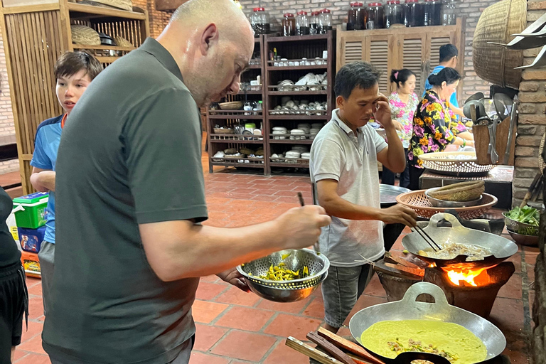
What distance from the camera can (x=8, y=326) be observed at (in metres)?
2.01

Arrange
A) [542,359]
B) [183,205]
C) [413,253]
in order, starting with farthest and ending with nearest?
[413,253] > [542,359] > [183,205]

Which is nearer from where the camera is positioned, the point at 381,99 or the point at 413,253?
the point at 413,253

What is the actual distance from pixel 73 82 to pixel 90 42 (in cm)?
187

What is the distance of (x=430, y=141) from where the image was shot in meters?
4.54

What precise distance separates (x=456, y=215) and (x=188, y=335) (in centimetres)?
149

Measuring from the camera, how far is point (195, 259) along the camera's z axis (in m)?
1.02

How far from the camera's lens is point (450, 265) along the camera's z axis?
1.64m

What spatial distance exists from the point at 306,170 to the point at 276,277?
22.4ft

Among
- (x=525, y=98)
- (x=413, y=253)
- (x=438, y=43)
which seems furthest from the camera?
(x=438, y=43)

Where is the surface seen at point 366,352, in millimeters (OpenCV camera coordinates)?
(266, 485, 1294)

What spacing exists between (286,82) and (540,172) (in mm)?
5899

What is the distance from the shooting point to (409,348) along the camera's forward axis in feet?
4.54

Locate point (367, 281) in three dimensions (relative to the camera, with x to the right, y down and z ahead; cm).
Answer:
(51, 54, 244)

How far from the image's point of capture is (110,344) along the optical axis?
1163mm

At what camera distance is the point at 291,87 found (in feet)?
25.8

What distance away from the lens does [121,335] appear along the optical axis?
116 centimetres

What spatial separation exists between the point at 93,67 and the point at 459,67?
6.24m

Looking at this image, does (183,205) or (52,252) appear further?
(52,252)

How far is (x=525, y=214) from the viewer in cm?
259

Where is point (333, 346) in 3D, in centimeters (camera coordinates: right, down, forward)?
(17, 46, 127)

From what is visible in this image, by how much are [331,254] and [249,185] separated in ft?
16.9

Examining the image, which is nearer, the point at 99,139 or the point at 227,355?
the point at 99,139
